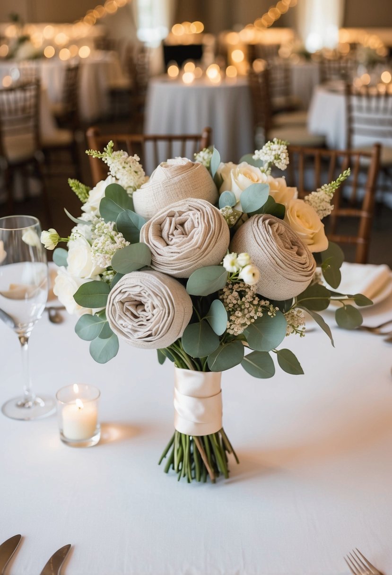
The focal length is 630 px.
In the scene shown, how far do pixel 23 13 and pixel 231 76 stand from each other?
19.3ft

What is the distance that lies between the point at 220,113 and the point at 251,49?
334cm

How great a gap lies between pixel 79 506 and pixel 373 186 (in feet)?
4.88

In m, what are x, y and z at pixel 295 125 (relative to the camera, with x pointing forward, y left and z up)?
(5.80, -0.92, 1.49)

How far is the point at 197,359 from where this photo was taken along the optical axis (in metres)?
0.84

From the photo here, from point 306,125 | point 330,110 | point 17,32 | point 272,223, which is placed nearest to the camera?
point 272,223

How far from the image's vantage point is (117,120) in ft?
31.3

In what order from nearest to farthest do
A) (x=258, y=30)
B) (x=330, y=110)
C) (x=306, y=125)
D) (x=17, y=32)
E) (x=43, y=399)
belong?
(x=43, y=399) → (x=330, y=110) → (x=306, y=125) → (x=17, y=32) → (x=258, y=30)

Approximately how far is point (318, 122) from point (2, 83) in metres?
3.00

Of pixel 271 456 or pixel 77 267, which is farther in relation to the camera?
pixel 271 456

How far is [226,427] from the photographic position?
39.5 inches

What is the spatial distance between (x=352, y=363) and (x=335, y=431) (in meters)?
0.22

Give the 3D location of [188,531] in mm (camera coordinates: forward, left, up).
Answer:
(791, 9, -306)

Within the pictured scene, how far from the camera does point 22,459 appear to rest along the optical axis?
3.04ft

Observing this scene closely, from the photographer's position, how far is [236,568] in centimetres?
74

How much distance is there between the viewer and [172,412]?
3.42 feet

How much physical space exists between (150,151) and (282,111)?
2.02m

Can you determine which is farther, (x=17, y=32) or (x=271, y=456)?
(x=17, y=32)

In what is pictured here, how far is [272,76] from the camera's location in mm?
7355

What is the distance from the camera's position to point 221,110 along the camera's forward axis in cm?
529

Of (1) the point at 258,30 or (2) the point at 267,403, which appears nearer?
(2) the point at 267,403

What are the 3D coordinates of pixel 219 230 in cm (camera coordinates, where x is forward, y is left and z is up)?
(70, -3, 6)

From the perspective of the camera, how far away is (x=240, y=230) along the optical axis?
2.46ft
